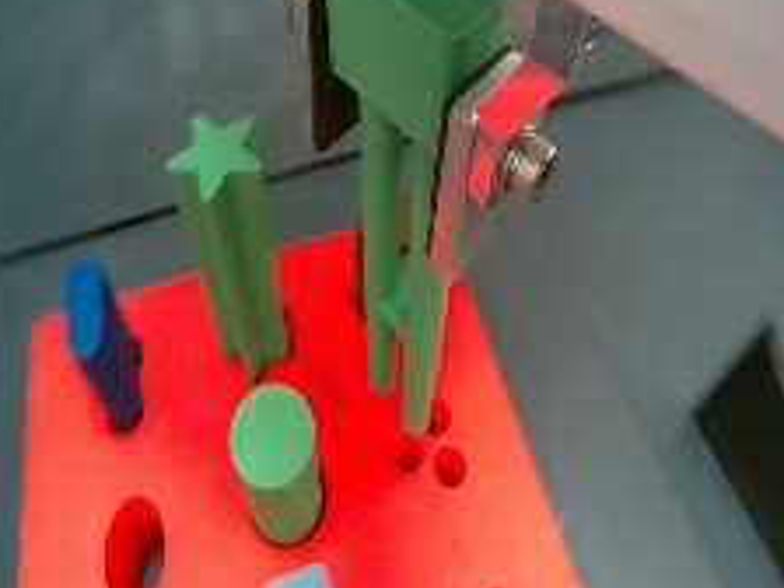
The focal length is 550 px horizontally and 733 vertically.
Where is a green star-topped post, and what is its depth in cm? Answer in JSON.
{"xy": [229, 243], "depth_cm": 21.5}
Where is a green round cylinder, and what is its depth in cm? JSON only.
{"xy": [274, 467], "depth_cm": 20.4}
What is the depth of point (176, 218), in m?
0.389
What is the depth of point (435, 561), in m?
0.237
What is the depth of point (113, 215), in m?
0.381
